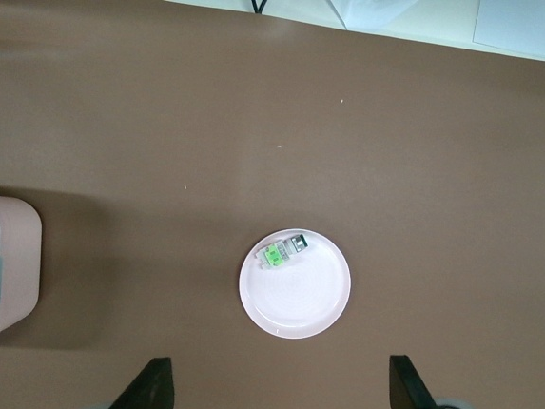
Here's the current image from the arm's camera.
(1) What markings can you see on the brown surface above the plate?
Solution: A few tiny white specks
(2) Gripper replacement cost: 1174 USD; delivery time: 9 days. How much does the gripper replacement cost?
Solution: The gripper replacement costs 1174 USD.
(3) how wide would u say the pink plate at <304, 299> is
Don't use digits.
Solution: nineteen centimetres
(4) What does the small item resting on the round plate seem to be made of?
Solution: It looks like mostly clear and green plastic, with a metallic part at one end.
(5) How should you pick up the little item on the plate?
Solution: Grip it gently by its long sides and lift it straight up so the plate doesn't get dragged along.
